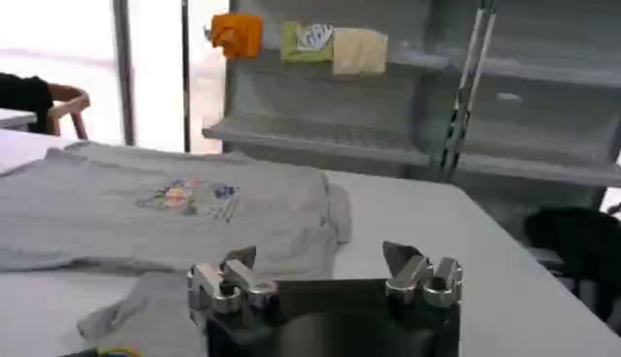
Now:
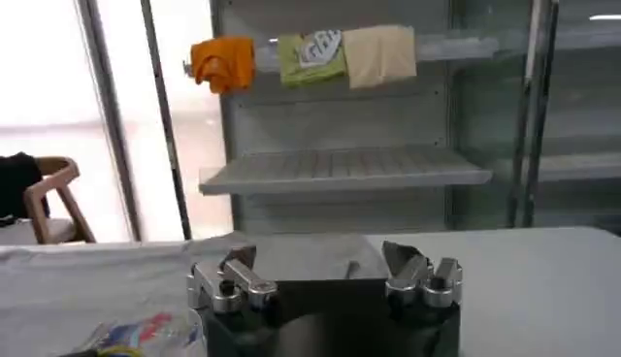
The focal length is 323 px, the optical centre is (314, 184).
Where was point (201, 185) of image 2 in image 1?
[203, 130]
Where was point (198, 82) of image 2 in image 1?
[214, 46]
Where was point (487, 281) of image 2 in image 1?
[375, 194]
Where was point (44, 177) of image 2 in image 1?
[56, 102]
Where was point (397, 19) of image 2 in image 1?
[384, 23]
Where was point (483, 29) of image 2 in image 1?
[444, 46]
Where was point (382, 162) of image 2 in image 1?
[350, 137]
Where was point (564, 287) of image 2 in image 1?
[413, 202]
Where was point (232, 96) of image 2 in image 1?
[237, 61]
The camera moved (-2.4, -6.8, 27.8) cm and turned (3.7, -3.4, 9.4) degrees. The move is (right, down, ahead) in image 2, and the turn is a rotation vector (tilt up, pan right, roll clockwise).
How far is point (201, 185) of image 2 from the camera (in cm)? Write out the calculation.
Same point in image 1: (203, 130)
Lens distortion: small
Corrected for the turn = (203, 130) rotated by (-3.7, 3.4, -9.4) degrees = (219, 169)
Shift in x = 219 - 201 = 18 px
Pixels from centre = 219 - 314 = -95 px
Depth = (focal length * move right - pixels from centre * move ahead) / shift = (323 * (-2.4) - (-95) * 27.8) / 18 = (-775.2 - (-2641)) / 18 = 1865.8 / 18 = 103.7 cm
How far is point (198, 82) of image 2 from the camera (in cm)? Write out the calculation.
Same point in image 1: (214, 46)
Lens distortion: small
Corrected for the turn = (214, 46) rotated by (-3.7, 3.4, -9.4) degrees = (218, 88)
Shift in x = 218 - 198 = 20 px
Pixels from centre = 218 - 314 = -96 px
Depth = (focal length * move right - pixels from centre * move ahead) / shift = (323 * (-2.4) - (-96) * 27.8) / 20 = (-775.2 - (-2668.8)) / 20 = 1893.6 / 20 = 94.7 cm
